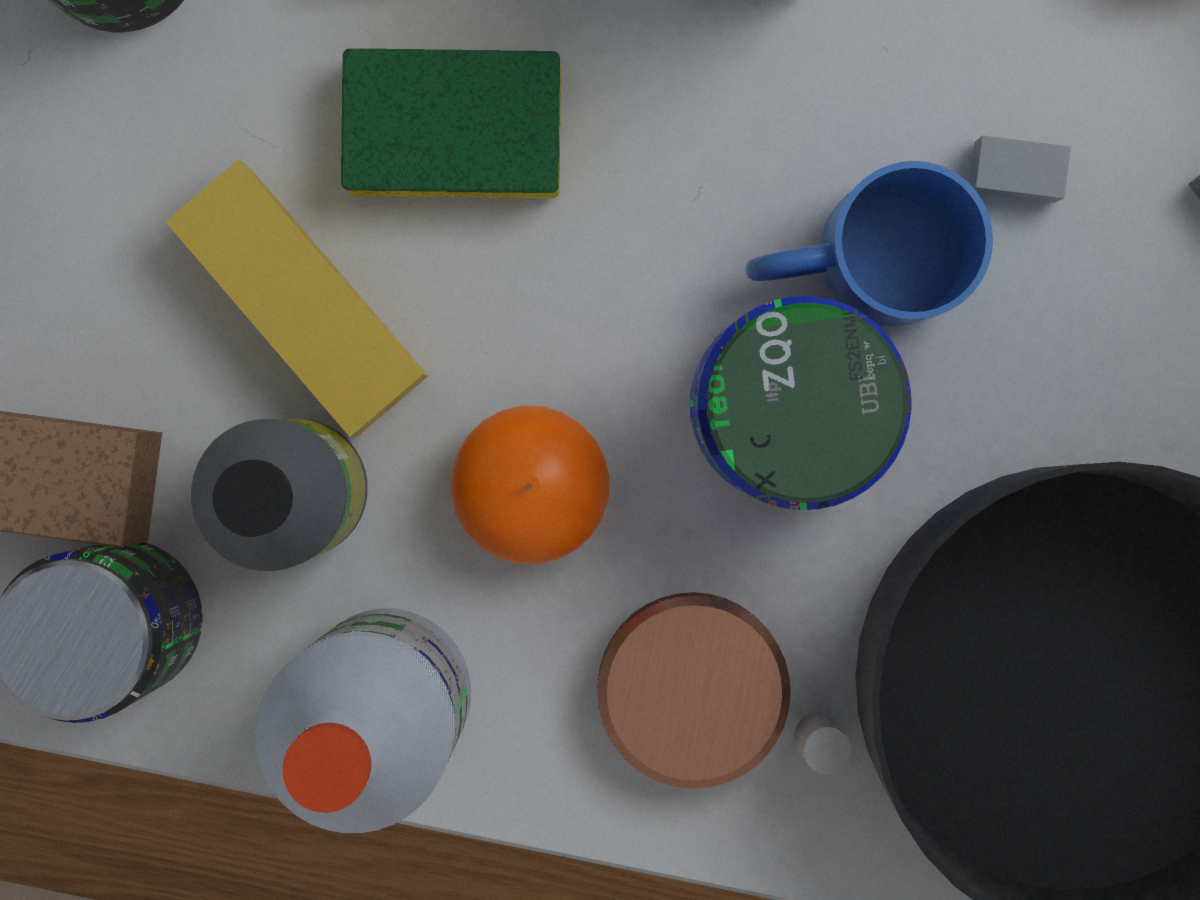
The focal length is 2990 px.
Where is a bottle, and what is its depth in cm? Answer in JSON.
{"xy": [278, 492], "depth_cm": 116.3}
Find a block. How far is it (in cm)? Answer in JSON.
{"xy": [296, 298], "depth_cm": 130.4}
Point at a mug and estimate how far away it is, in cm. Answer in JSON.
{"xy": [897, 245], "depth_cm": 134.1}
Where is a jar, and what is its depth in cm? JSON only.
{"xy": [96, 630], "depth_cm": 119.8}
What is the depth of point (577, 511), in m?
1.29
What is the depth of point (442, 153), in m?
1.31
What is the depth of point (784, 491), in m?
1.21
